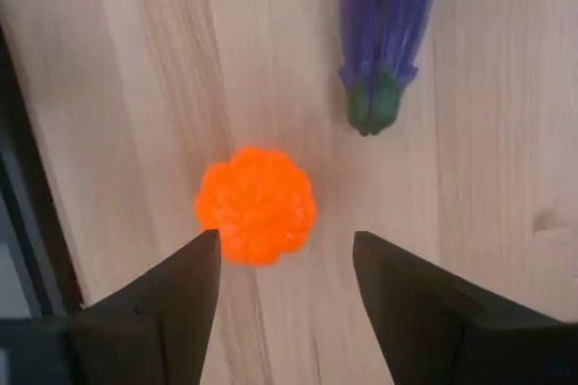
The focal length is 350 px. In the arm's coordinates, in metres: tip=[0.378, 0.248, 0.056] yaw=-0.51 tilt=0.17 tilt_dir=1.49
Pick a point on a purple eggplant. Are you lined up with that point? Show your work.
Purple eggplant: at (383, 54)
Going straight down, the gripper lands at: (291, 223)
Gap right in the picture ≈ 0.032 m
Gap up in the picture ≈ 0.064 m
Picture right, in the arm's axes = (cos(yaw), sin(yaw)) = (cos(-0.51), sin(-0.51)) = (0.873, -0.488)
Picture up, in the arm's axes = (-sin(yaw), cos(yaw)) = (0.488, 0.873)
Move = gap right × picture right + gap up × picture up = 0.032 × (0.873, -0.488) + 0.064 × (0.488, 0.873) = (0.059, 0.040) m
Target = tip + move = (0.378, 0.248) + (0.059, 0.040) = (0.437, 0.288) m
Distance to move = √(0.059² + 0.040²) = 0.071 m
Lined up (within 0.02 m)? 0.071 ≥ 0.02, so no
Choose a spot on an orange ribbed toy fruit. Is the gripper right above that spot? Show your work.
Orange ribbed toy fruit: at (256, 203)
Going straight down, the gripper lands at: (291, 223)
Gap right in the picture ≈ -0.015 m
Gap up in the picture ≈ 0.008 m
Picture right, in the arm's axes = (cos(yaw), sin(yaw)) = (cos(-0.51), sin(-0.51)) = (0.873, -0.488)
Picture up, in the arm's axes = (-sin(yaw), cos(yaw)) = (0.488, 0.873)
Move = gap right × picture right + gap up × picture up = -0.015 × (0.873, -0.488) + 0.008 × (0.488, 0.873) = (-0.009, 0.014) m
Target = tip + move = (0.378, 0.248) + (-0.009, 0.014) = (0.369, 0.262) m
Distance to move = √((-0.009)² + 0.014²) = 0.017 m
Lined up (within 0.02 m)? 0.017 < 0.02, so yes
